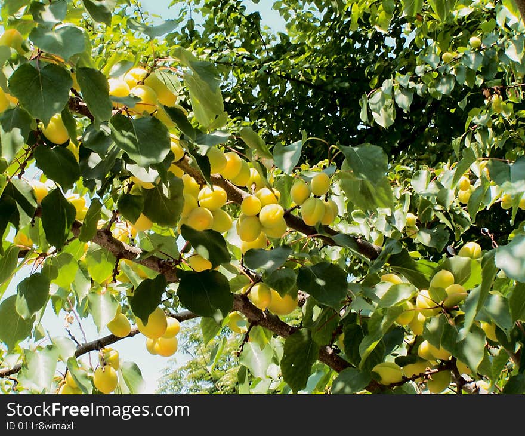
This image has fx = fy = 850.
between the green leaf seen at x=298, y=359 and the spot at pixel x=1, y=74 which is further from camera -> the green leaf seen at x=298, y=359
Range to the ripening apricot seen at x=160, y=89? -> approximately 955 mm
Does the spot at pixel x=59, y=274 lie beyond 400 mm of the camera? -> yes
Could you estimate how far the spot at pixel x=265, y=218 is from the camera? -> approximately 1015 mm
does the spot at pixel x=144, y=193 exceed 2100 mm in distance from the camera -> no
